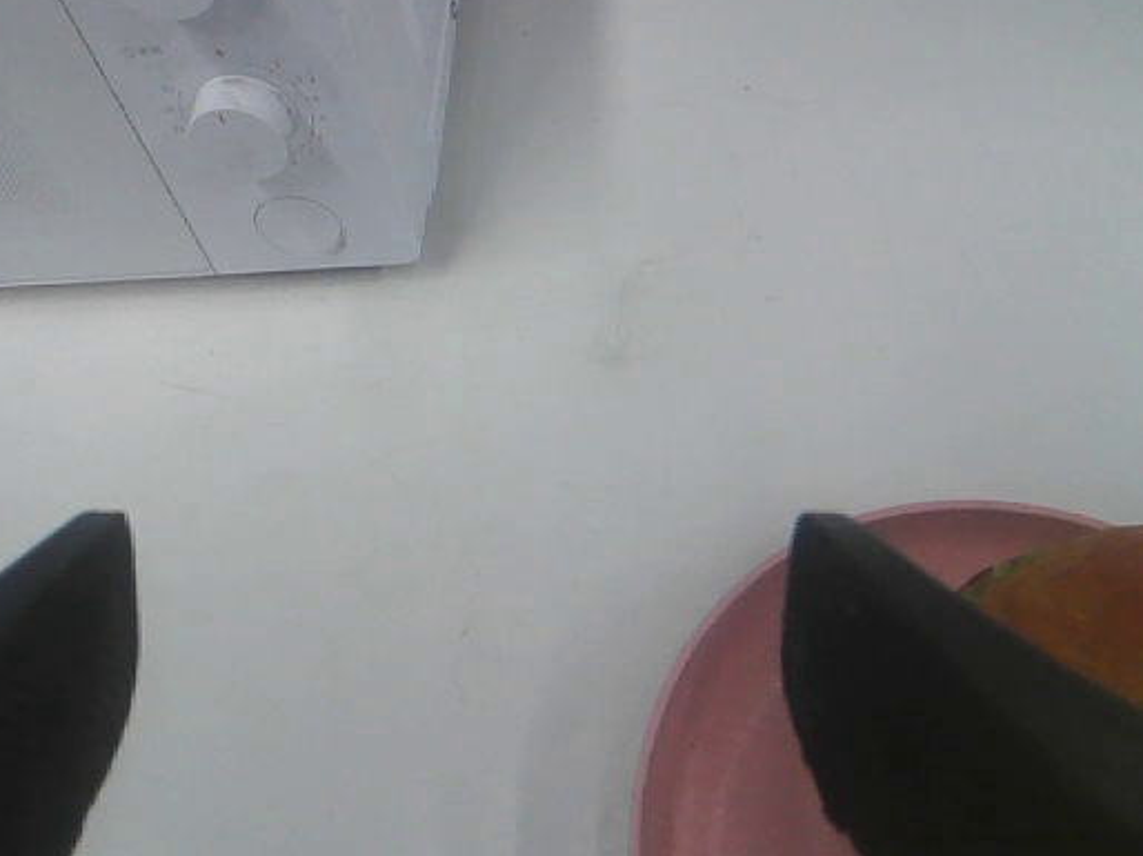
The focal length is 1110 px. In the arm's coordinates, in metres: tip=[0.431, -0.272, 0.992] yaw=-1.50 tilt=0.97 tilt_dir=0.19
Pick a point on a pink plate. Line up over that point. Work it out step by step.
Pink plate: pixel (721, 741)
Spot straight below the gripper: below the image
Error right in the image ≈ 0.040 m
Error up in the image ≈ 0.039 m
Image right, in the arm's axes = (cos(yaw), sin(yaw)) = (cos(-1.50), sin(-1.50)) = (0.071, -0.997)
Image up, in the arm's axes = (-sin(yaw), cos(yaw)) = (0.997, 0.071)
Move = error right × image right + error up × image up = 0.040 × (0.071, -0.997) + 0.039 × (0.997, 0.071) = (0.042, -0.037) m
Target = tip + move = (0.431, -0.272) + (0.042, -0.037) = (0.473, -0.309) m
Distance to move = √(0.042² + (-0.037)²) = 0.056 m
Lined up already (within 0.02 m)? 0.056 ≥ 0.02, so no
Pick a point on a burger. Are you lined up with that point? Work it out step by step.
Burger: pixel (1086, 610)
Spot straight below the gripper: below the image
Error right in the image ≈ 0.122 m
Error up in the image ≈ 0.044 m
Image right, in the arm's axes = (cos(yaw), sin(yaw)) = (cos(-1.50), sin(-1.50)) = (0.071, -0.997)
Image up, in the arm's axes = (-sin(yaw), cos(yaw)) = (0.997, 0.071)
Move = error right × image right + error up × image up = 0.122 × (0.071, -0.997) + 0.044 × (0.997, 0.071) = (0.053, -0.119) m
Target = tip + move = (0.431, -0.272) + (0.053, -0.119) = (0.484, -0.391) m
Distance to move = √(0.053² + (-0.119)²) = 0.130 m
Lined up (within 0.02 m)? 0.130 ≥ 0.02, so no
